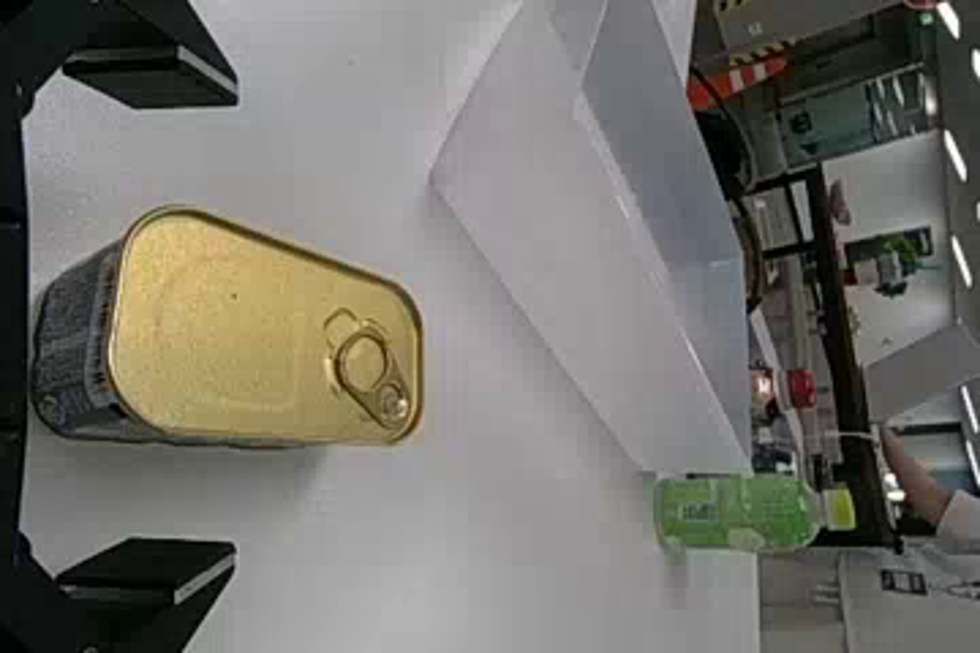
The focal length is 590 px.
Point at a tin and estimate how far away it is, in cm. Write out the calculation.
Pixel: (268, 333)
Endpoints: (223, 444), (235, 224)
Apparent span = √((235 − 223)² + (444 − 224)²) = 220 px
Real span ≈ 5.7 cm
Depth = focal length × real span / apparent span = 590 × 5.7 / 220 = 15.3 cm
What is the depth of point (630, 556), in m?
0.45
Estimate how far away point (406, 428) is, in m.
0.20
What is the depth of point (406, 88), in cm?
31.4
